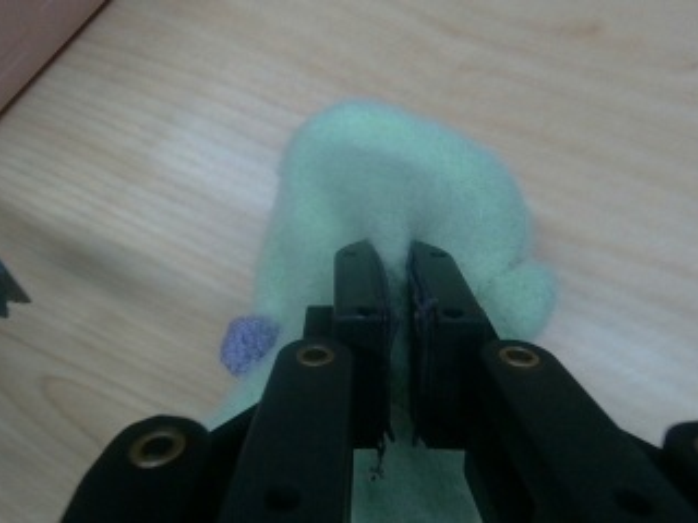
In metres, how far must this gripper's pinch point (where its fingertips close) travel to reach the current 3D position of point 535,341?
0.07

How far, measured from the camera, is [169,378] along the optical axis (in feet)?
0.49

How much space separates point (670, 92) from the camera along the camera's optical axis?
18.9 centimetres

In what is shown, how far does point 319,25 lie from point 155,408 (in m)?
0.17

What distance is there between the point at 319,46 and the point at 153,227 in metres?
0.10

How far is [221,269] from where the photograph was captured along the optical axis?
0.16 m

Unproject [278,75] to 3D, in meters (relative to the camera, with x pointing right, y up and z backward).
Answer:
(-0.029, 0.077, -0.194)

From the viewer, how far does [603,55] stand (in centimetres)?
19.6

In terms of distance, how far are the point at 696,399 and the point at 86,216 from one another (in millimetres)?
211

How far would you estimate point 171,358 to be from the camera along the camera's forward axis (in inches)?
5.95

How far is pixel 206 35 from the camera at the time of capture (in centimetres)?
20.3

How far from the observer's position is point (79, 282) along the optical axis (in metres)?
0.16

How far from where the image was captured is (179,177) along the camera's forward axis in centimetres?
17.6

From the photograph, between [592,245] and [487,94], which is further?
[487,94]

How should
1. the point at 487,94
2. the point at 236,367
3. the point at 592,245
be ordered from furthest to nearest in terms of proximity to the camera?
the point at 487,94 → the point at 592,245 → the point at 236,367

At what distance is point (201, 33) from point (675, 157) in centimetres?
19.6

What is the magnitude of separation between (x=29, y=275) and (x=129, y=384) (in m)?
0.06

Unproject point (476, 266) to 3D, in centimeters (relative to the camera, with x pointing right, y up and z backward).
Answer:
(3.2, -0.1, -11.9)

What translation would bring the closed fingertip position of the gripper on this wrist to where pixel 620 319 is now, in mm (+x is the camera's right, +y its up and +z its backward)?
(81, -12, -42)

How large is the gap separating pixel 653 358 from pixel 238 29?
0.20 m

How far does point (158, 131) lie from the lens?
0.18 m

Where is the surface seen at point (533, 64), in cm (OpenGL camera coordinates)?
(7.6, 8.1, -19.5)

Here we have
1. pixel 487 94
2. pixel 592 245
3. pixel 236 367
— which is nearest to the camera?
pixel 236 367

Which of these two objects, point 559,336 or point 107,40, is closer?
point 559,336

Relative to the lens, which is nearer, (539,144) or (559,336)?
(559,336)

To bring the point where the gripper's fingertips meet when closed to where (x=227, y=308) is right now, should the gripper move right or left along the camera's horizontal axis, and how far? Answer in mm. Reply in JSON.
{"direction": "left", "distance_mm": 47}

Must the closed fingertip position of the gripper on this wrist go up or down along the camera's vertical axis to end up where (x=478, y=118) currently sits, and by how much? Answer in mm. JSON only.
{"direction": "up", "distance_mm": 62}
